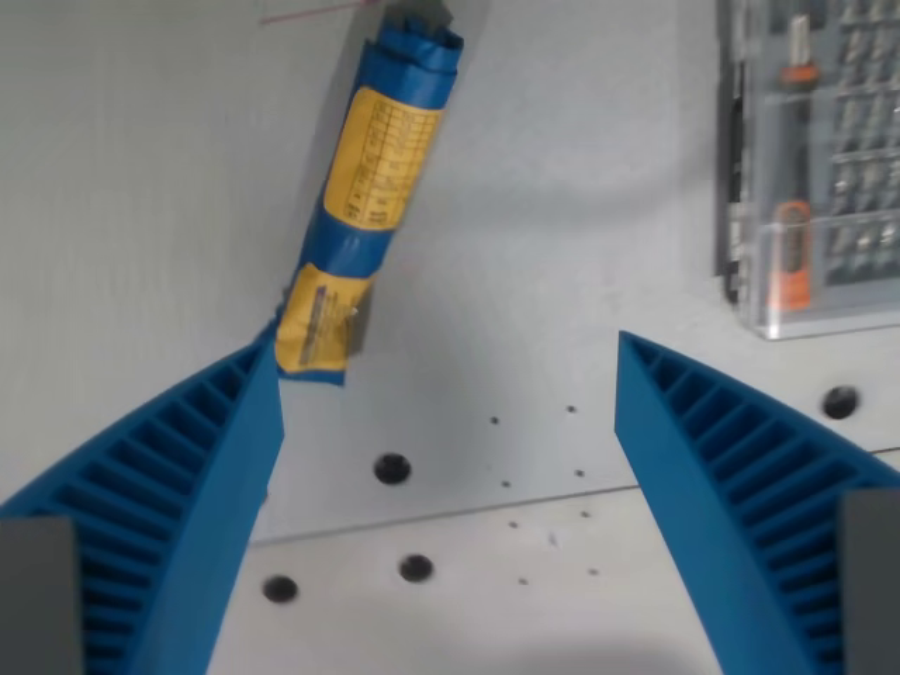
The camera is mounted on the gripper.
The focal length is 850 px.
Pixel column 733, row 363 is 0.000 m above the tabletop.
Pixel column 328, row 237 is 0.032 m above the tabletop.
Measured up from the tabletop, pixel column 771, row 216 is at 0.018 m.
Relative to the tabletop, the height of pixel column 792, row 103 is 0.015 m.
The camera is 0.342 m above the tabletop.
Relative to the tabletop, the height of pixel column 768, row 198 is 0.018 m.
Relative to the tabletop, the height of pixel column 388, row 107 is 0.034 m.
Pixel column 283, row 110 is 0.000 m above the tabletop.
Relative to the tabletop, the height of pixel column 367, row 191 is 0.035 m.
